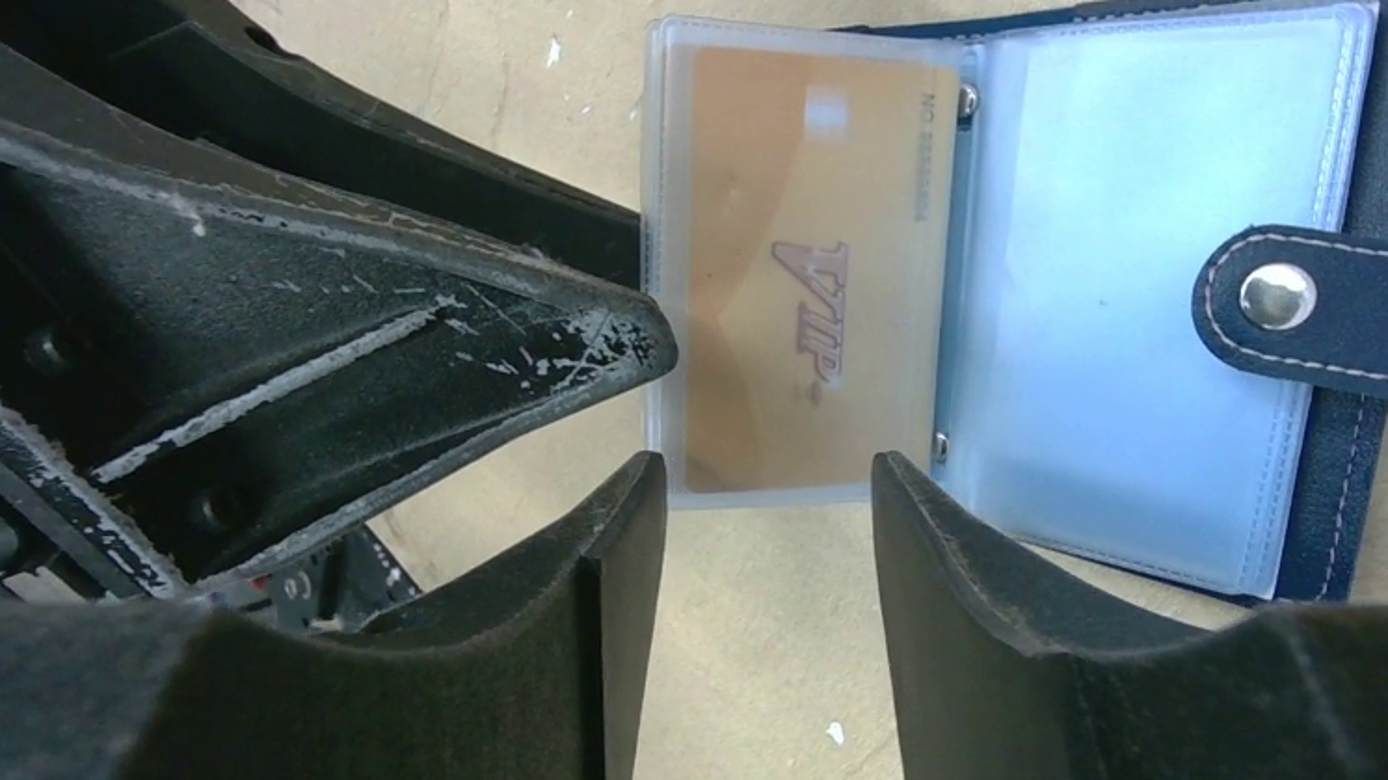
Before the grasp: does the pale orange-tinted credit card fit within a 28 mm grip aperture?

no

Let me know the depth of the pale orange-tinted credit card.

About 147 mm from the camera.

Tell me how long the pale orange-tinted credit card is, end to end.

It's about 80 mm long.

